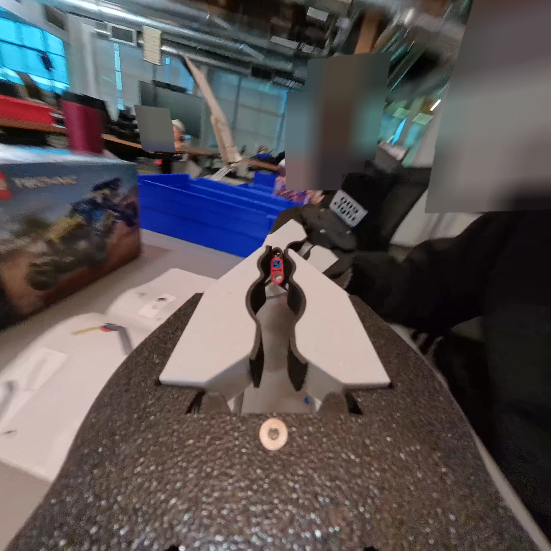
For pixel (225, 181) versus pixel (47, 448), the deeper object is pixel (225, 181).
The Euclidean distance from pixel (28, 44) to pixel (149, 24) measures 2.7 m.
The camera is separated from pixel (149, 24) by 4.4 m.
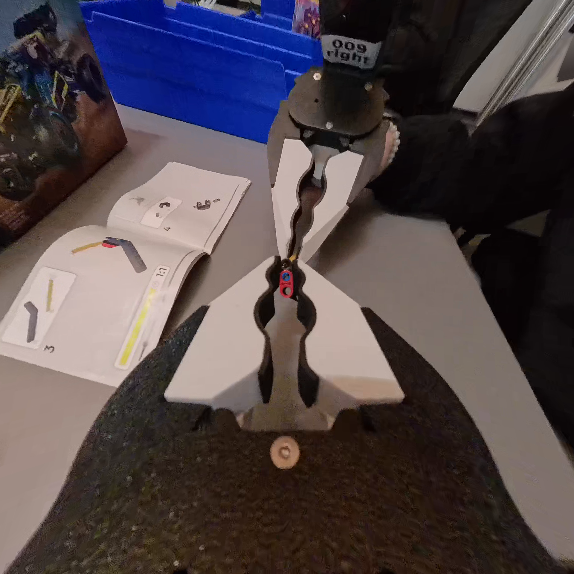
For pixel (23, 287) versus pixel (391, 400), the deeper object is pixel (23, 287).
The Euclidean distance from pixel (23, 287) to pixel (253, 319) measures 0.2 m.
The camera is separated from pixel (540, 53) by 2.4 m.
